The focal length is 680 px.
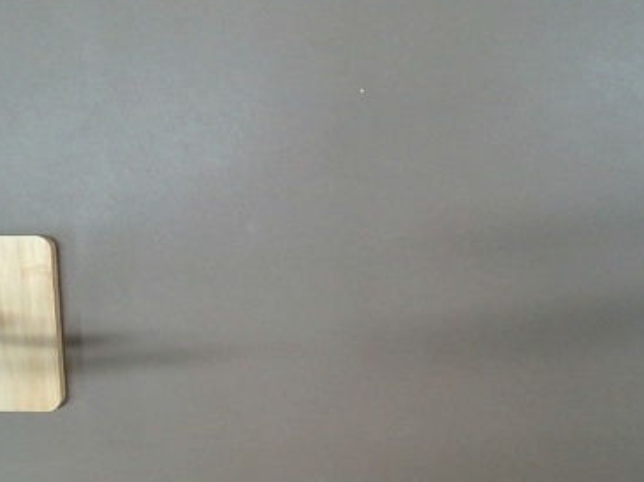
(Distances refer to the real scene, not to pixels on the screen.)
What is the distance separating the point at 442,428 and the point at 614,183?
26.4 cm

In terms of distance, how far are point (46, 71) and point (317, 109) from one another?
233mm

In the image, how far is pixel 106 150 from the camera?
59.5 centimetres

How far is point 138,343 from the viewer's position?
61.1 centimetres

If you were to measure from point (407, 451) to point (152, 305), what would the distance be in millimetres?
268

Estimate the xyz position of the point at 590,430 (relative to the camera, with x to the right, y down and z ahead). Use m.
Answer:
(0.246, 0.174, 0.613)

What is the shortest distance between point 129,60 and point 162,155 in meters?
0.083

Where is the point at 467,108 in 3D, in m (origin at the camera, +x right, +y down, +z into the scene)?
(0.123, -0.112, 0.589)

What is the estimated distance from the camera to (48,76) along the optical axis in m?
0.590

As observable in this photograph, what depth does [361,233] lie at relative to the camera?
599mm

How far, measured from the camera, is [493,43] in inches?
22.98

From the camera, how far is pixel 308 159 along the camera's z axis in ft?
1.949

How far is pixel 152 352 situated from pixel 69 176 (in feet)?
0.560

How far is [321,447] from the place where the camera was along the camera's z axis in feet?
2.027

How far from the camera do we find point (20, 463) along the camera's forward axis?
623 millimetres

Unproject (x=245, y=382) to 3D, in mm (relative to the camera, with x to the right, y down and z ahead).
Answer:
(-70, 129, 613)

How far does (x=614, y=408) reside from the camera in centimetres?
61.1

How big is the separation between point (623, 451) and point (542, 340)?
0.133 metres
